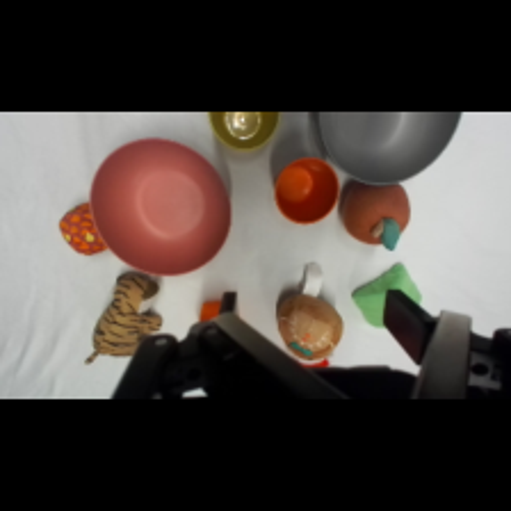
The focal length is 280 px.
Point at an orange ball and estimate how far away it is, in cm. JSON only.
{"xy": [375, 211], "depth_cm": 36.3}
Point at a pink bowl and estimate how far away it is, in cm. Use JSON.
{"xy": [160, 206], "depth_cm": 40.4}
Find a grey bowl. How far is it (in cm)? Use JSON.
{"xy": [388, 142], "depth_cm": 39.3}
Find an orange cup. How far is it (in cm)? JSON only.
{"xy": [306, 190], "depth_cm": 41.1}
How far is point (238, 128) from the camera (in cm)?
37.5
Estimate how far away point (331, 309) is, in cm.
43.1
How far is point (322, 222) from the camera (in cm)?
43.2
